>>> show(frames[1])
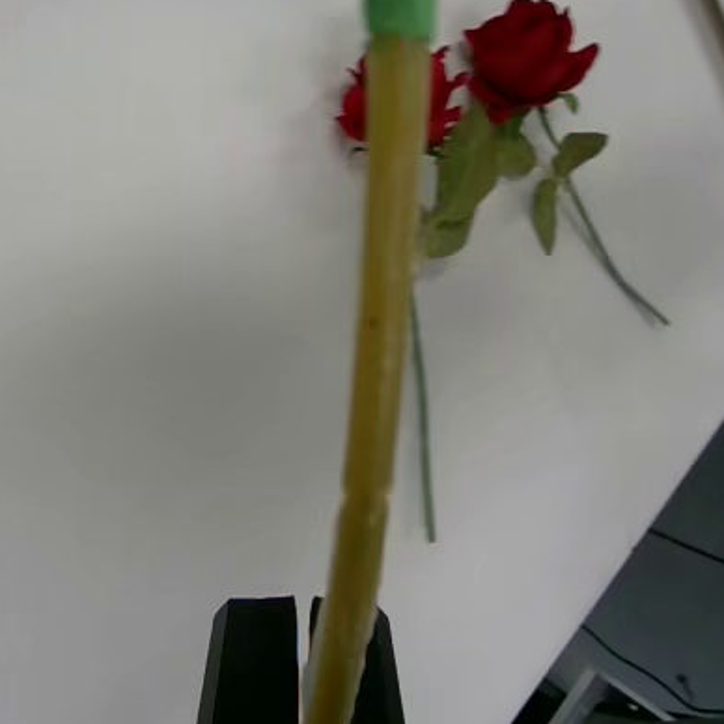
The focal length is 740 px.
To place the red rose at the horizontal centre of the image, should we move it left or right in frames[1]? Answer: left
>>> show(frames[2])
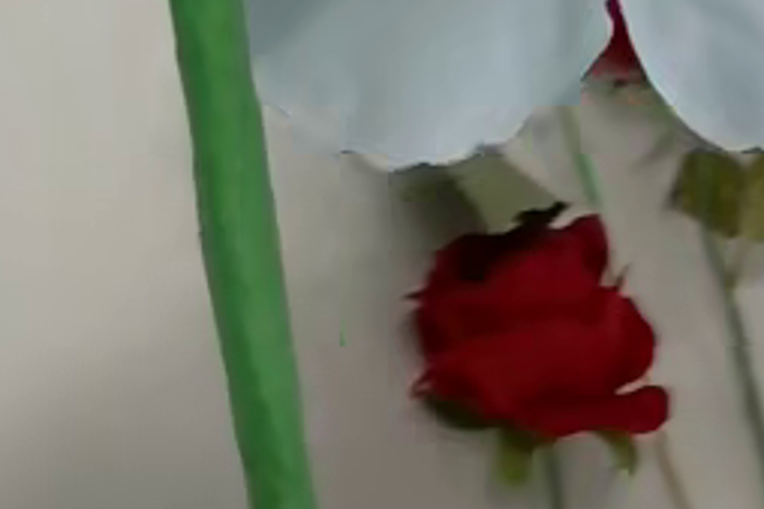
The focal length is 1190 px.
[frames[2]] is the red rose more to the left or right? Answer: right
